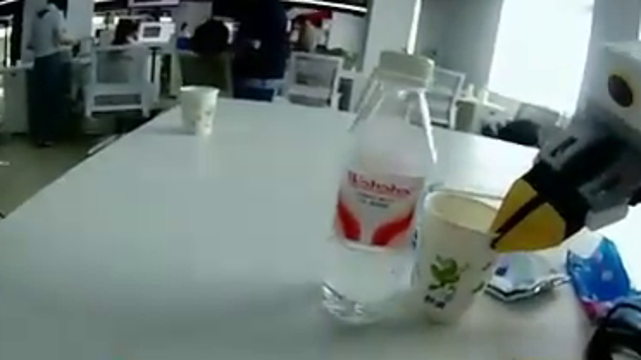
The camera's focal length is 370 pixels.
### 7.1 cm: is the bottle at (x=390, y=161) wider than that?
no

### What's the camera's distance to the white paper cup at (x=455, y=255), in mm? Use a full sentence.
In this image, the depth of the white paper cup at (x=455, y=255) is roughly 224 mm.

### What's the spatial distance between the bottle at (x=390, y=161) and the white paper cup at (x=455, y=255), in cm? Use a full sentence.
The vector from the bottle at (x=390, y=161) to the white paper cup at (x=455, y=255) has a length of 8.1 cm.

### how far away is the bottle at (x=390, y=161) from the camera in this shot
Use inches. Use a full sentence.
In this image, the depth of the bottle at (x=390, y=161) is roughly 7.7 in.

